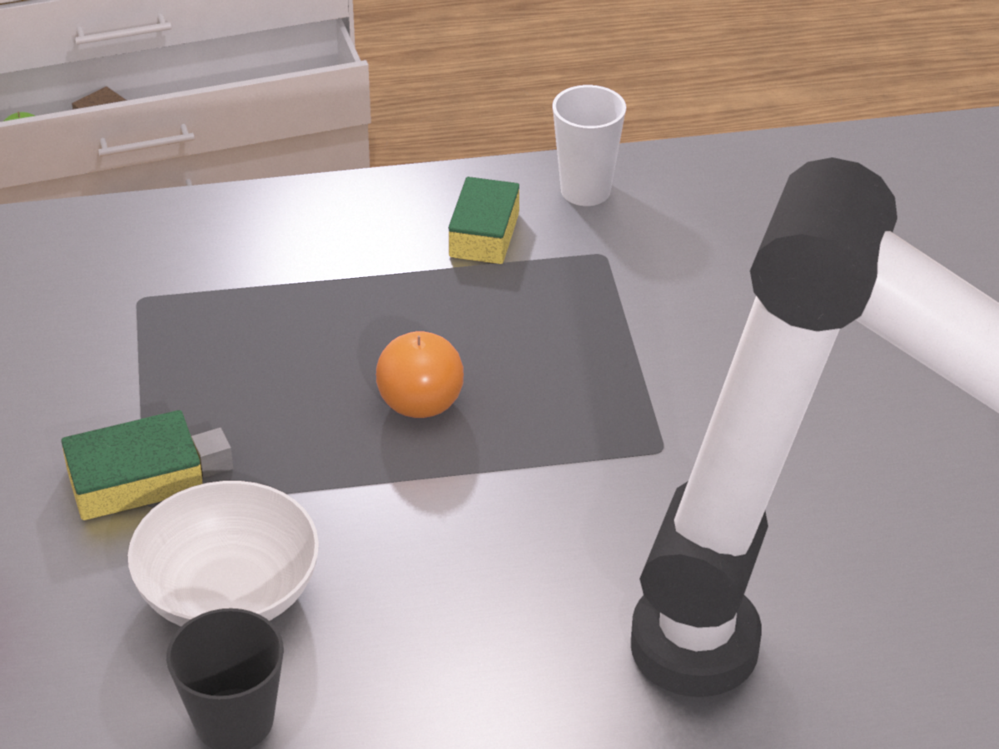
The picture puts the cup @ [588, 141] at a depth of 2.07m.
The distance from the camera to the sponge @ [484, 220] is 2.05m.
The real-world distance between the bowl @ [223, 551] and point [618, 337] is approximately 0.45m.
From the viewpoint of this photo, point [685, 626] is 1.64m away.
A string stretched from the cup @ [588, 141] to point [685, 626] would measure 0.61m.
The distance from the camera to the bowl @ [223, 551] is 1.77m.
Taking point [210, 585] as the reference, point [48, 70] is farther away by 1.36m.
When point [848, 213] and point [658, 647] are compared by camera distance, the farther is point [658, 647].
